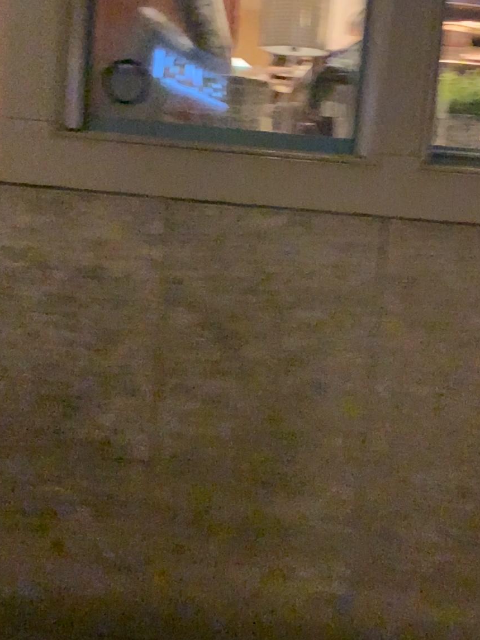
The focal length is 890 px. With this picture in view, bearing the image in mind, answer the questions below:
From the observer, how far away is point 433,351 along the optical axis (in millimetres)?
2543

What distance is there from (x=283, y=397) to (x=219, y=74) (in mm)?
981

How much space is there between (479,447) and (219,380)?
0.78 metres

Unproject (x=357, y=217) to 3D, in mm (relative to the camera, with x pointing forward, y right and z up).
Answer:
(2502, 333, 291)

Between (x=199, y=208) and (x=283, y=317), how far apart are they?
39 cm

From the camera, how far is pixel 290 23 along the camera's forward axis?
2694 millimetres

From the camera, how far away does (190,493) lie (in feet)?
8.38

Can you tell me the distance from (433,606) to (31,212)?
1.62 metres

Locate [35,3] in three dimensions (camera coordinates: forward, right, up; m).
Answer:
(2.41, -0.55, 0.86)

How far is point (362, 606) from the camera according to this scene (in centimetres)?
261

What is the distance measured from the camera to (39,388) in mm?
2514

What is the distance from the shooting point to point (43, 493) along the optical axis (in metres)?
2.54

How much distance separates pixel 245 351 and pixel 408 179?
2.20 feet

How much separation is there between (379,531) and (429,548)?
0.52 feet

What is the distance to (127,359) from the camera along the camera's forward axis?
2.51 metres

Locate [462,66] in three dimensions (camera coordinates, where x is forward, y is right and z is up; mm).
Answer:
(3111, 786, 895)

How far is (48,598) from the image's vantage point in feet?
8.46

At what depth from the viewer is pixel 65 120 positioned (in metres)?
2.46
